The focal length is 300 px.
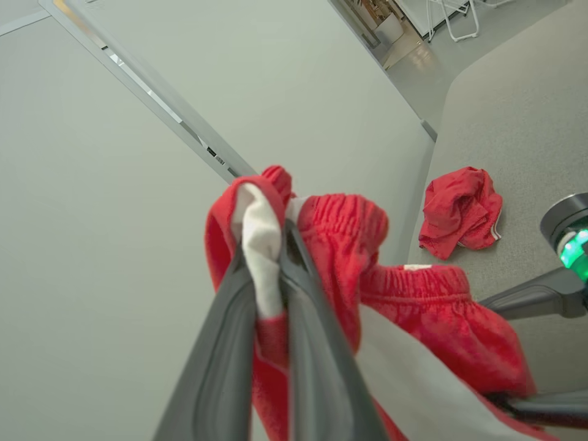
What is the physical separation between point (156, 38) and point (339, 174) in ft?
1.981

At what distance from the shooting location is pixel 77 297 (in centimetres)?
44.8

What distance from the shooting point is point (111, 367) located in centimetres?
45.1

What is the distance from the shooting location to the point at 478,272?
0.505 metres

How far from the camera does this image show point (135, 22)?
2.061 ft

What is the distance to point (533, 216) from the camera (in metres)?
0.482

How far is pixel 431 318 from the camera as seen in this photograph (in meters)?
0.145

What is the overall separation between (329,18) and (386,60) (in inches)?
114.34

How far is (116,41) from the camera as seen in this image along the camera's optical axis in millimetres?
588

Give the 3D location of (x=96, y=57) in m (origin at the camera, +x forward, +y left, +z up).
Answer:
(0.566, 0.412, 0.343)

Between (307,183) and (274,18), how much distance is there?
555 mm

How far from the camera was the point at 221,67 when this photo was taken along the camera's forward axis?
29.36 inches

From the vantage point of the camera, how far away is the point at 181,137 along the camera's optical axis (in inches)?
25.15

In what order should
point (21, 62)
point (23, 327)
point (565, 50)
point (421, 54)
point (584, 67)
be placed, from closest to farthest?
point (23, 327) < point (21, 62) < point (584, 67) < point (565, 50) < point (421, 54)

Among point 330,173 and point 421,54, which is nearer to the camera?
point 330,173

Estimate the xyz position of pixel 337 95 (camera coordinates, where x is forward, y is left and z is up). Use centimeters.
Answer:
(101.4, -14.6, 41.9)

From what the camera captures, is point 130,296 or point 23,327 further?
point 130,296

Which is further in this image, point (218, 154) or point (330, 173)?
point (330, 173)

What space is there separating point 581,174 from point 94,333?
781 mm

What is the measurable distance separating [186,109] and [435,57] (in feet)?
8.365

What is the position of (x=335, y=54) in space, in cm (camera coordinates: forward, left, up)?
(107.1, -14.7, 59.4)

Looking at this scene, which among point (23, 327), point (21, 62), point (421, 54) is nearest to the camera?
point (23, 327)

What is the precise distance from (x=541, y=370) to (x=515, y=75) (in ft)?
2.274
